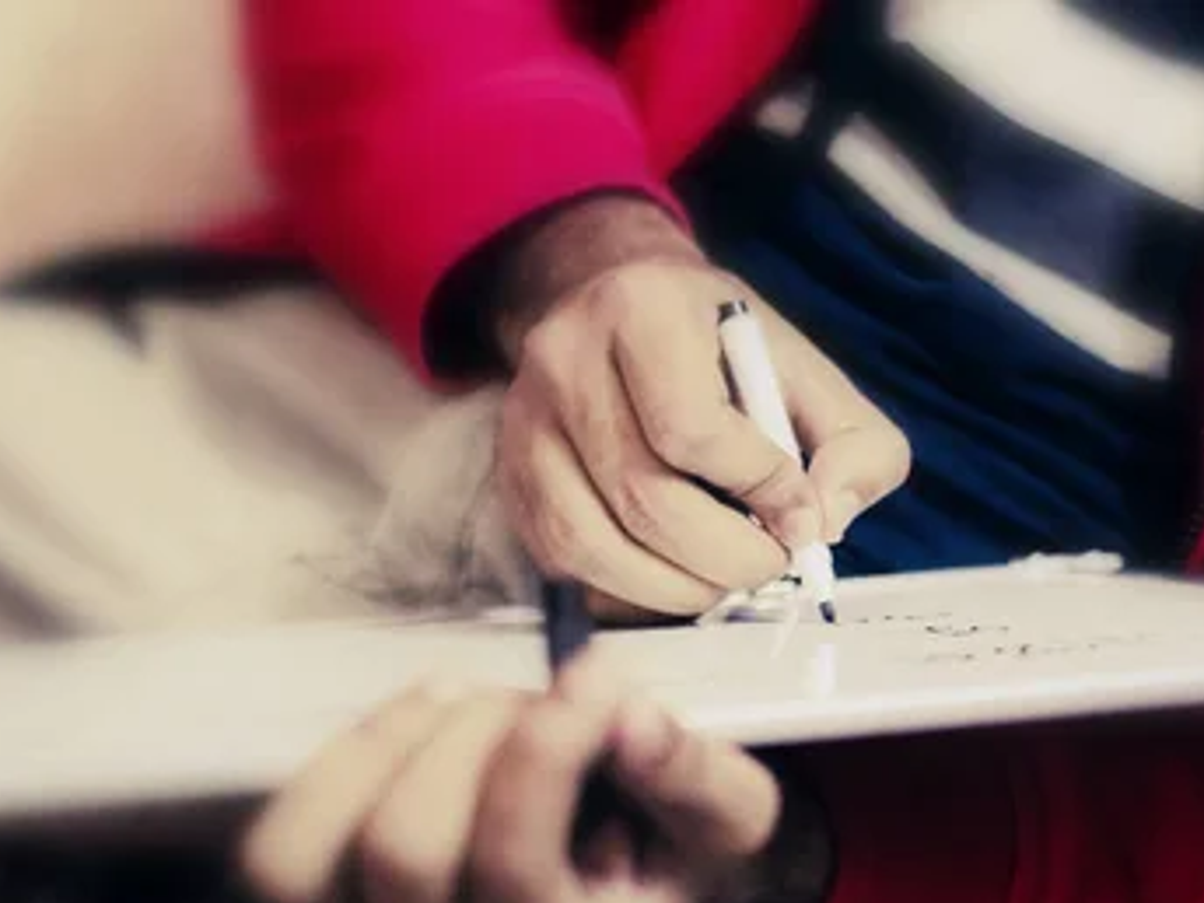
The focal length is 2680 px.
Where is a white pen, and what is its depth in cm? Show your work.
Pixel: (771, 428)
Endpoints: (729, 302), (834, 621)
Size in the image = √((834 - 729)² + (621 - 302)²) = 336 px
Physical size ≈ 11.0 cm
Depth = focal length × physical size / size in the image = 2680 × 11.0 / 336 = 87.7 cm
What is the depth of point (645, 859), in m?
0.797
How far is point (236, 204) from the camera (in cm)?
107.8
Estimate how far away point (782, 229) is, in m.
1.041
